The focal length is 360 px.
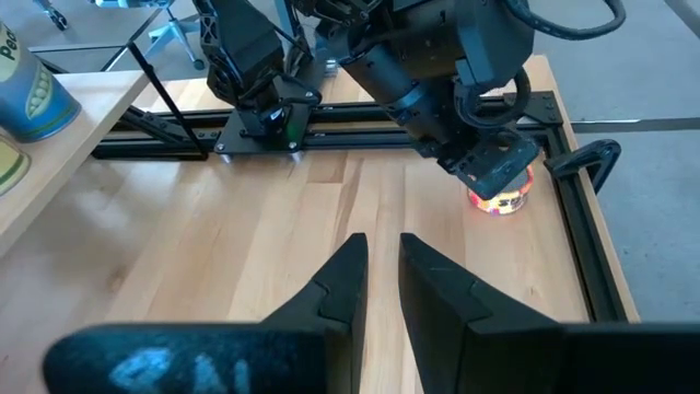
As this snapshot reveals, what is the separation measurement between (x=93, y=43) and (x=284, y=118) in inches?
129.76

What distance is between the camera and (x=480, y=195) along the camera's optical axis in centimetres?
27.1

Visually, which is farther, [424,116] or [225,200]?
[225,200]

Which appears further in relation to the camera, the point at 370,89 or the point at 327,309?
the point at 370,89

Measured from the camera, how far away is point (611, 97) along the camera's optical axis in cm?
164.7

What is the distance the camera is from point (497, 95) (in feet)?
1.536

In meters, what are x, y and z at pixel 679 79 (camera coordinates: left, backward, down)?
(-1.549, -1.653, -0.537)

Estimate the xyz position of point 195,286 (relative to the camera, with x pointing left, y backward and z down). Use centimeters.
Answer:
(17.1, -38.7, 10.2)

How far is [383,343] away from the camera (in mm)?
315

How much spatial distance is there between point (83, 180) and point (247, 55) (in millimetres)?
355

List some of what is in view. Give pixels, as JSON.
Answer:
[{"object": "black frame rail", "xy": [378, 113]}]

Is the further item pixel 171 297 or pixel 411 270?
pixel 171 297

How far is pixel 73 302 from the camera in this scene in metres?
0.400

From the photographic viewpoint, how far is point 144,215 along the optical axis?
46.9 cm

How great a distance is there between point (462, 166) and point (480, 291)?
22.3 centimetres

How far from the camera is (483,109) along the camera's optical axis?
46.2 centimetres

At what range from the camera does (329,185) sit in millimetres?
446

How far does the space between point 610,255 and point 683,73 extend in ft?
6.593
